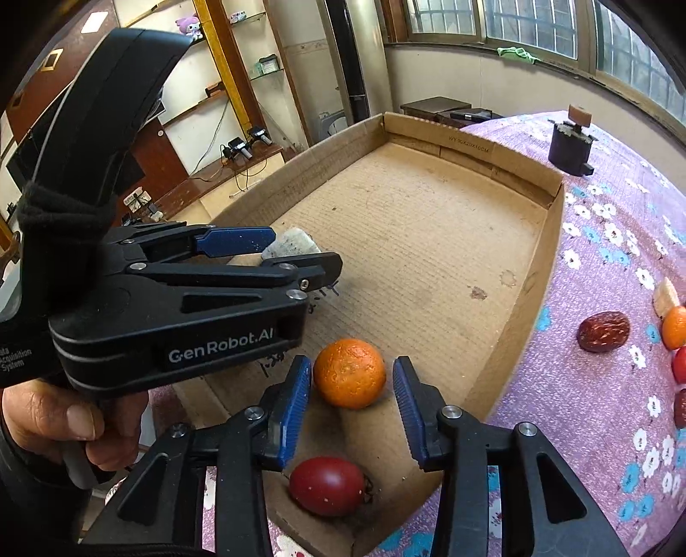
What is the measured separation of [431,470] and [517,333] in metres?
0.087

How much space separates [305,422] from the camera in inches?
4.98

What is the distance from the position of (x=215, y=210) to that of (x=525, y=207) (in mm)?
1654

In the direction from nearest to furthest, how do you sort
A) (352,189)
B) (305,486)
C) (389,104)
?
(305,486) → (352,189) → (389,104)

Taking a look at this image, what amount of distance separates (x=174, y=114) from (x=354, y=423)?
202.4 cm

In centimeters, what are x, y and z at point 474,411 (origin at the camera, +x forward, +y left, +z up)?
(10.1, -5.6, -5.2)

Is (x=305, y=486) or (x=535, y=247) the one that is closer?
(x=305, y=486)

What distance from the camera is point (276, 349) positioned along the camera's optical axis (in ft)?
0.273

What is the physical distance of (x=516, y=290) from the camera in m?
0.152

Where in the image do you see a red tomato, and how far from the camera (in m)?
(328, 485), 0.087 m

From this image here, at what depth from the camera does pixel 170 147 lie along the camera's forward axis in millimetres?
1289

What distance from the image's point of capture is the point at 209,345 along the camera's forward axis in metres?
0.064

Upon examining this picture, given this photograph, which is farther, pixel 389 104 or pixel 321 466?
pixel 389 104

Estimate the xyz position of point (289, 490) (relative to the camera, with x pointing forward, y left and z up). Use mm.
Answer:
(95, 28, -90)

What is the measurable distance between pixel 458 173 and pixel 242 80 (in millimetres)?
1796

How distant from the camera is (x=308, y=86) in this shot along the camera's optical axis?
148.1cm

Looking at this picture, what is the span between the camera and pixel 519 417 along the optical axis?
110 millimetres

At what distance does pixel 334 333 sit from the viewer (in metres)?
0.151
